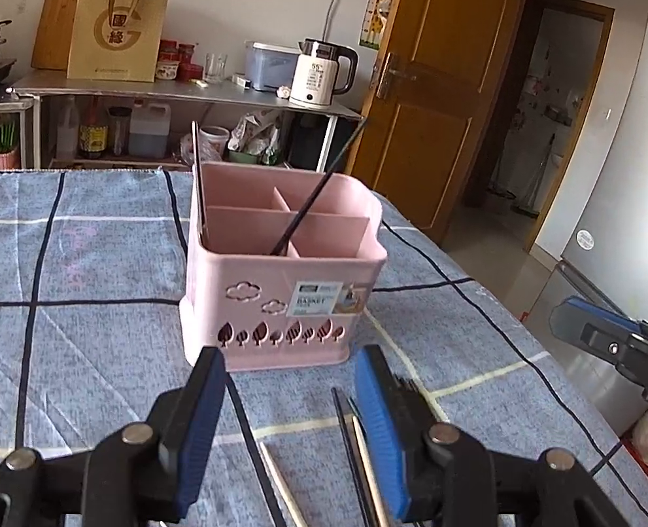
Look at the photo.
Does the surface at x=208, y=465 lie beyond 0.3 m of the camera? True or false?
False.
is the pink basket at x=286, y=300 more distant from the lens than the surface at x=170, y=63
True or false?
False.
Camera-wise, the surface at x=347, y=167 or the surface at x=169, y=69, which is closer?
The surface at x=169, y=69.
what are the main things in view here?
a pink divided holder with sticks in it, a checked tablecloth, a kettle and other items on a metal shelf, a wooden door and black and blue gripper jaws.
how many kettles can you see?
just one
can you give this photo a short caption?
pink utensil holder on a checked tablecloth
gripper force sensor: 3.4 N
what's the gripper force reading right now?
3.4 N
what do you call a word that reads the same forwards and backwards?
it's called a palindrome, like "level".
